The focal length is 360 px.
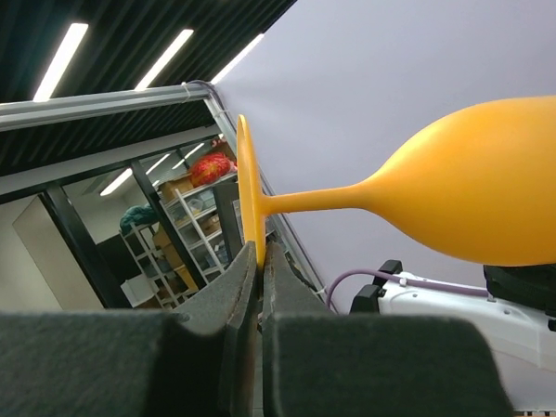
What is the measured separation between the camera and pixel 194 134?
15.888 feet

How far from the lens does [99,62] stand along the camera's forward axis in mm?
2571

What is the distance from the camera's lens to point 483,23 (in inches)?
22.45

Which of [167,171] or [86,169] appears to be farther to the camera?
[167,171]

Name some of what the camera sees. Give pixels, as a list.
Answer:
- yellow wine glass [505,197]

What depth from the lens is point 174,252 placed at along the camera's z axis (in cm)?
445.4

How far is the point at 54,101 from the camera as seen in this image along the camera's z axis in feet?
1.966

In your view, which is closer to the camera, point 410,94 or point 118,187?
point 410,94

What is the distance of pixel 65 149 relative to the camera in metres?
3.661

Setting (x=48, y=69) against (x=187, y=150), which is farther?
(x=187, y=150)

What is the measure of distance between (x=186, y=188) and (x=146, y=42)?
200.9 cm

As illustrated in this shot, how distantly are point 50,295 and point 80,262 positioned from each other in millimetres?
590

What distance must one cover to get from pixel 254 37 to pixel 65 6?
183.4cm

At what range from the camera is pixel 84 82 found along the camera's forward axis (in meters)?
2.699

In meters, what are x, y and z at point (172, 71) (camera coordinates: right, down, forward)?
(-0.969, -1.250, 3.278)

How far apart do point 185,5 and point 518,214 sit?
2807mm

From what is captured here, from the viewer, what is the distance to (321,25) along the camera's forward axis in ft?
2.325

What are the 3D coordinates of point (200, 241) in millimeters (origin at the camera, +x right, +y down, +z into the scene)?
(-958, 398, 4453)
